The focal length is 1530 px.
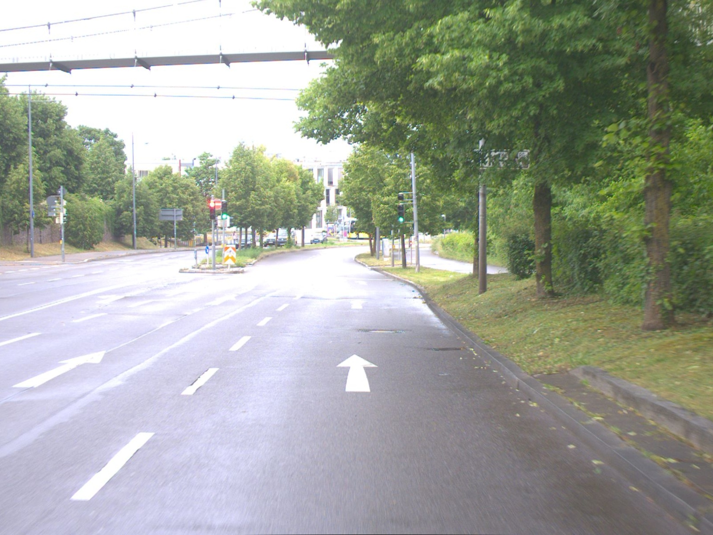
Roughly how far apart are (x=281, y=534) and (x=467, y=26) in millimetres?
15391

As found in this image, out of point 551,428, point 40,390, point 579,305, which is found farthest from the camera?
point 579,305

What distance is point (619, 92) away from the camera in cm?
2357

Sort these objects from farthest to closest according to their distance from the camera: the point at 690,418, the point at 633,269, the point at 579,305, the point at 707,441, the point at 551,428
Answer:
the point at 579,305
the point at 633,269
the point at 551,428
the point at 690,418
the point at 707,441

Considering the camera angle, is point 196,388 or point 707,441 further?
point 196,388

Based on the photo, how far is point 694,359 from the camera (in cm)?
1417

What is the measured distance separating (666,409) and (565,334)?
8.24m

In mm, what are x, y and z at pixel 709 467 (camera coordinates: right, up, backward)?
(2200, -1237, -9518)

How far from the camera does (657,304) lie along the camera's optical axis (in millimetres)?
19538

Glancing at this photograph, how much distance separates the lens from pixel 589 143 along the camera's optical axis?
23067mm

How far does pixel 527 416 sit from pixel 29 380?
19.5ft

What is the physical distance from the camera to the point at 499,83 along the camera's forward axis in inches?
872

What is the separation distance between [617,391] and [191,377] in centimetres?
569

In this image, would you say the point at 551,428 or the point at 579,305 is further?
the point at 579,305

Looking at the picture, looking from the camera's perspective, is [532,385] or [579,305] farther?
[579,305]

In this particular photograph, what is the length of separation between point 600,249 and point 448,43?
4661 mm

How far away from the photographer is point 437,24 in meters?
24.0

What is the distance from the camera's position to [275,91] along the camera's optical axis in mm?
43543

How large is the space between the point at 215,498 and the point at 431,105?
1844 cm

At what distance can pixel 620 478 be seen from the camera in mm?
9862

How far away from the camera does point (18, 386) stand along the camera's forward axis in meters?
15.9

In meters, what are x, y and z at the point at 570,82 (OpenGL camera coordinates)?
(3.16, 2.72, -22.57)

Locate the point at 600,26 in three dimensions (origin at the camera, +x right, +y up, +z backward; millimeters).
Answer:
(3696, 3618, -23096)
